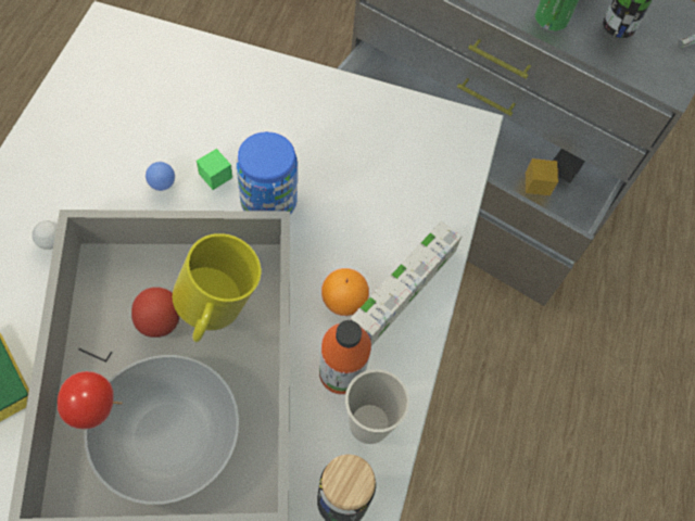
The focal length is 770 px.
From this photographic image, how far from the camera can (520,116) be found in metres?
1.794

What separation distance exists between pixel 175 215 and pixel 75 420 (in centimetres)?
29.4

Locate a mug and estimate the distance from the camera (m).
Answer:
[218,277], 1.012 m

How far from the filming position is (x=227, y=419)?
93.9 centimetres

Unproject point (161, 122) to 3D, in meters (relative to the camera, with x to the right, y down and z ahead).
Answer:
(-0.284, -0.211, 1.174)

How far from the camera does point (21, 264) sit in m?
1.050

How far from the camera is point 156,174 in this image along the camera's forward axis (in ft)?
3.554

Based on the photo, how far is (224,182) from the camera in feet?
3.702

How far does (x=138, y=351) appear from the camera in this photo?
1.000 metres

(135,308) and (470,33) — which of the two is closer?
(135,308)

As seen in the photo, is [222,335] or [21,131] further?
[21,131]

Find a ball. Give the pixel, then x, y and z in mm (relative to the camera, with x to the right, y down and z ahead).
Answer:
[45, 234], at (-404, -34, 1031)

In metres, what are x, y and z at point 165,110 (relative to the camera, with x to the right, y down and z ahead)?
(-0.280, -0.231, 1.185)

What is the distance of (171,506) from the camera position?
0.914 metres

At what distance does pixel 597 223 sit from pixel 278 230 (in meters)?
0.967

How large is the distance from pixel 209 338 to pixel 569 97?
3.397 ft

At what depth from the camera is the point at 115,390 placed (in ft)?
3.091

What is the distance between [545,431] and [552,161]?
2.178 ft

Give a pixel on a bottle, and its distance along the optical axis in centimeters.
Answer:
(343, 355), 89.7 centimeters

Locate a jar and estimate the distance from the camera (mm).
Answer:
(267, 173), 1005 mm

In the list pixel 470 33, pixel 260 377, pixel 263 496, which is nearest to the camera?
pixel 263 496
